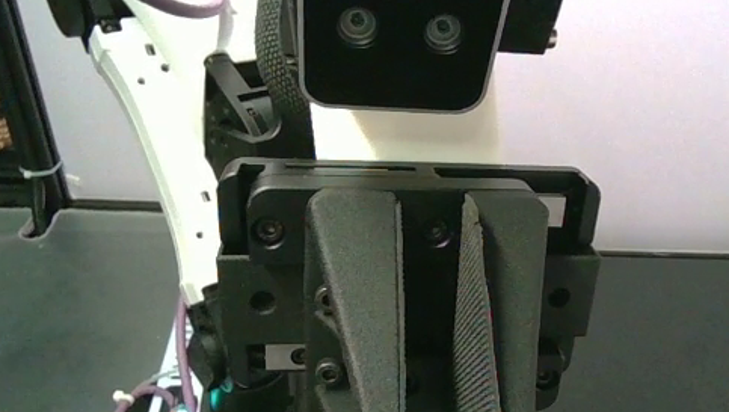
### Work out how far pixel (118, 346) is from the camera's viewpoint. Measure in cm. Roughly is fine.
62 centimetres

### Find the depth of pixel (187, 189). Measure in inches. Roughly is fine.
18 inches

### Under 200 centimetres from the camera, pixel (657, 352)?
yes

